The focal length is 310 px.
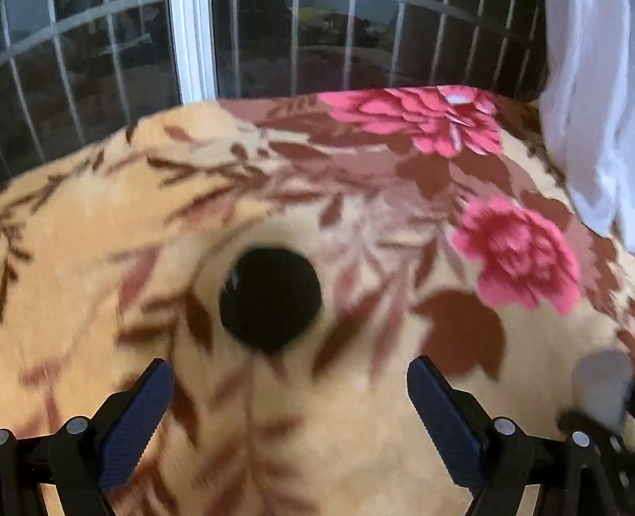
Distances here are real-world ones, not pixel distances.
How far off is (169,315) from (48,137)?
56.1 cm

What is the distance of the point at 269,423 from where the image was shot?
0.169 meters

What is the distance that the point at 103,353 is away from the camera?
17.2 centimetres

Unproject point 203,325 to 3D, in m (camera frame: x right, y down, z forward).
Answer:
(-0.078, 0.046, 0.202)

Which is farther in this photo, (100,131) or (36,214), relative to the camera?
(100,131)

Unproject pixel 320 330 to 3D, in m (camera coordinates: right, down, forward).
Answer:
(0.002, 0.050, 0.214)

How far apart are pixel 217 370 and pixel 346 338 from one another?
0.298 ft

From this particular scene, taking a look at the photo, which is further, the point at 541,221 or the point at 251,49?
the point at 251,49

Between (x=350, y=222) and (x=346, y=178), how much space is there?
72mm

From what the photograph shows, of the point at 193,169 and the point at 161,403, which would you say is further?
the point at 193,169

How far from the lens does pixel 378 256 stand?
0.868 ft

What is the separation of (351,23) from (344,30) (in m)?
0.020

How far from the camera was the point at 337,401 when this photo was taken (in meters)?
0.184

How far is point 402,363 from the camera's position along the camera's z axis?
0.674 feet

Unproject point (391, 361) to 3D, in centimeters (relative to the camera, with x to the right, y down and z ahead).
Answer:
(5.2, 7.1, 20.6)

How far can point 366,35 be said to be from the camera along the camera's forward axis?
0.508 metres

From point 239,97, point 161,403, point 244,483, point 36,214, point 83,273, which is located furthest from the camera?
point 239,97

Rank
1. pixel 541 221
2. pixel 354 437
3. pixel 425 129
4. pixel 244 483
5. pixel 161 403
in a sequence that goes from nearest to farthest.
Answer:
pixel 161 403, pixel 244 483, pixel 354 437, pixel 541 221, pixel 425 129

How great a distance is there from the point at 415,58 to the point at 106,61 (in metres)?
0.617

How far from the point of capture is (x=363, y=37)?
51.1cm

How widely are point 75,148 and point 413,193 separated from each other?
621 mm

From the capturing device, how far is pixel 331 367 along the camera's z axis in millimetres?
198

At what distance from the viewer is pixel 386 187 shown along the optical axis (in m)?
0.337
